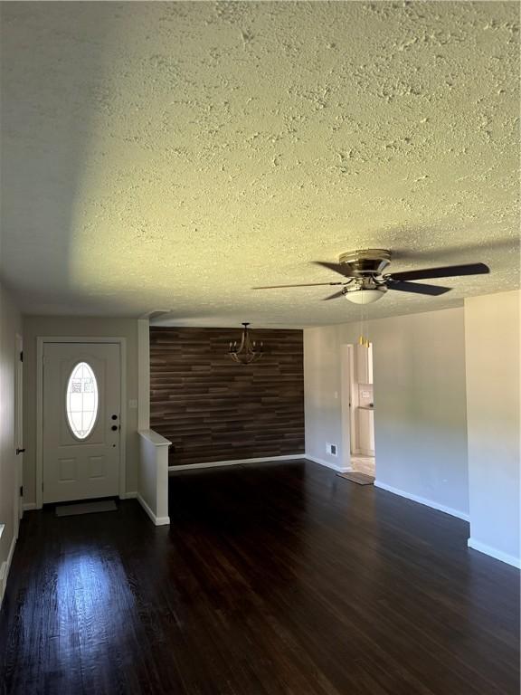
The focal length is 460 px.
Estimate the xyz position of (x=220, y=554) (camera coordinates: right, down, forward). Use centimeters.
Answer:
(-37, 191, 428)

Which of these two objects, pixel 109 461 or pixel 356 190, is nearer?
pixel 356 190

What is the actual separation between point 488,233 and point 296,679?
256cm

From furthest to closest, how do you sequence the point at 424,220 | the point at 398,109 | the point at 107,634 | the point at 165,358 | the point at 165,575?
the point at 165,358, the point at 165,575, the point at 107,634, the point at 424,220, the point at 398,109

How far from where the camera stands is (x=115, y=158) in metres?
1.29

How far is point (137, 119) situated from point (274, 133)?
333 millimetres

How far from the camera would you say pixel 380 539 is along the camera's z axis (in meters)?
4.62

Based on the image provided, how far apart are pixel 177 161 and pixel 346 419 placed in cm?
659

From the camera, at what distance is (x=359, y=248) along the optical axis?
7.57 feet

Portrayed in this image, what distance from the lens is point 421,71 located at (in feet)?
3.01

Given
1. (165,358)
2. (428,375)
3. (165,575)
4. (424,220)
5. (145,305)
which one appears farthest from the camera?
(165,358)

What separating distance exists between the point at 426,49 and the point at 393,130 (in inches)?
12.1

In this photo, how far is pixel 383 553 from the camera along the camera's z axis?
4.29 metres

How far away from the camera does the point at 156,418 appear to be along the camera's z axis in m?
7.54

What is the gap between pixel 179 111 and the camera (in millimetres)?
1053

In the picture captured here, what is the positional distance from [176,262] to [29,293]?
182cm

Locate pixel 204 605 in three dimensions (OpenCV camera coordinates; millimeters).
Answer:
(-406, 1884, 3373)

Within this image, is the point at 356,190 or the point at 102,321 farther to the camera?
the point at 102,321

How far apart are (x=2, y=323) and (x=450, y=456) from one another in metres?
4.77

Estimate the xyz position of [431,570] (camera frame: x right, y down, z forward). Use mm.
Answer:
(1450, 1886, 3910)

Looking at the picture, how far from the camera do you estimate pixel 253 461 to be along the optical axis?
27.0 ft

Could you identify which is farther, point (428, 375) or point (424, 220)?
point (428, 375)

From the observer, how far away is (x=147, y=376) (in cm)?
621
